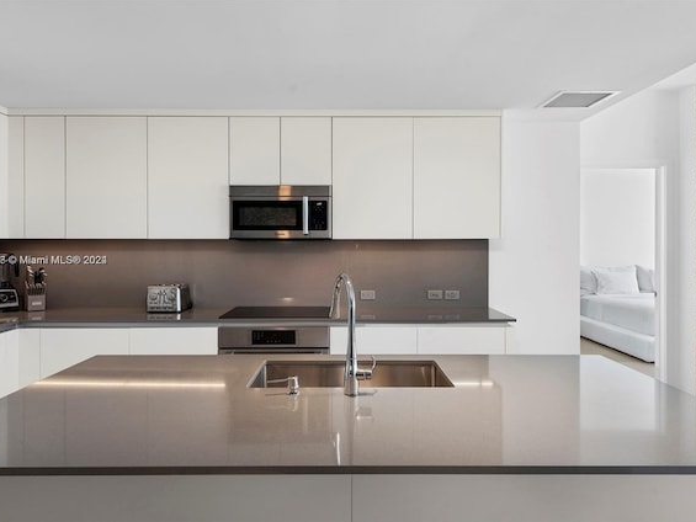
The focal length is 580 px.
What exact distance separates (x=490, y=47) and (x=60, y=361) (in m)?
3.00

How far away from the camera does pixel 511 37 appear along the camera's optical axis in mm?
2550

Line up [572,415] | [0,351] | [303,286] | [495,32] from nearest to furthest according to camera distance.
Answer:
[572,415]
[495,32]
[0,351]
[303,286]

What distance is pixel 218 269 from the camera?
4212mm

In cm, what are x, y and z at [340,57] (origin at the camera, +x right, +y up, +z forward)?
(-4, 98, 280)

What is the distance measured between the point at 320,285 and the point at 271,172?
2.93ft

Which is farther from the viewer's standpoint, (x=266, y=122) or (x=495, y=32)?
(x=266, y=122)

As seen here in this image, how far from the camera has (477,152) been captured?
12.8 feet

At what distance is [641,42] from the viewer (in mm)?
2600

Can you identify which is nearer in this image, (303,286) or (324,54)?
(324,54)

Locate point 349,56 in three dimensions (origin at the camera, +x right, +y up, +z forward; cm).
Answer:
(1, 98, 278)

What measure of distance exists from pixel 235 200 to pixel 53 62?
4.38 ft

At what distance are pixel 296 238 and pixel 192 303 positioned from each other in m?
0.97

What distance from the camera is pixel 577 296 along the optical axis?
168 inches

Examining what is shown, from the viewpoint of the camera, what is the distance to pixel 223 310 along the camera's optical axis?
4029 mm

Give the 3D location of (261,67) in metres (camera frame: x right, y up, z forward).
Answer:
(-0.44, 0.99, 2.96)

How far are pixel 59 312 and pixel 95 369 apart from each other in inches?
81.4

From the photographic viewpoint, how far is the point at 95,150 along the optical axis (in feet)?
12.6

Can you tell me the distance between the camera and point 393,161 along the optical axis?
12.7ft

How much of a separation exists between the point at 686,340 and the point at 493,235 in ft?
7.79

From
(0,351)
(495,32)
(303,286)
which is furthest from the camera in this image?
(303,286)

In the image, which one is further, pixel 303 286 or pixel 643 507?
pixel 303 286

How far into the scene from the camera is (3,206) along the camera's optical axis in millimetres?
3819
